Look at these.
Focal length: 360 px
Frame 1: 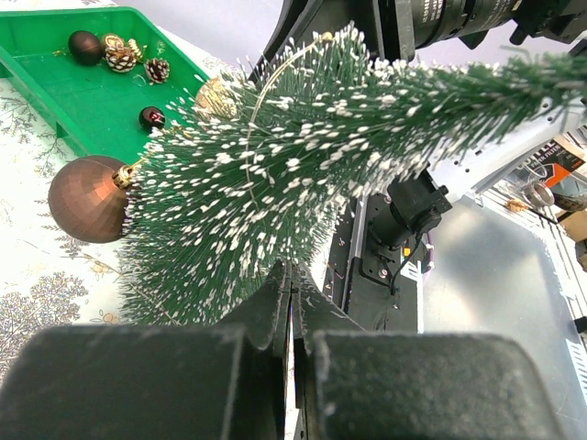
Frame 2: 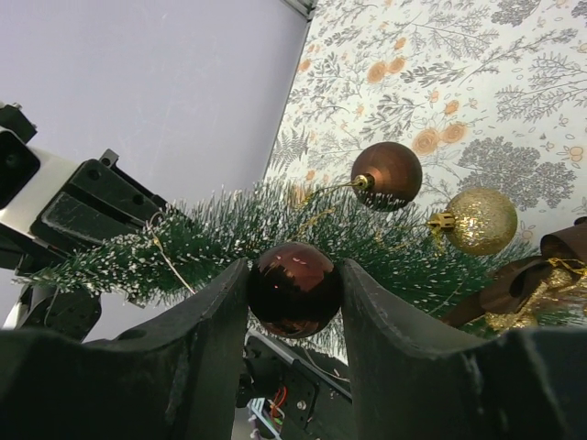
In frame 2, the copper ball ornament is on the right.
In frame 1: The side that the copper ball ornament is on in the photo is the left.
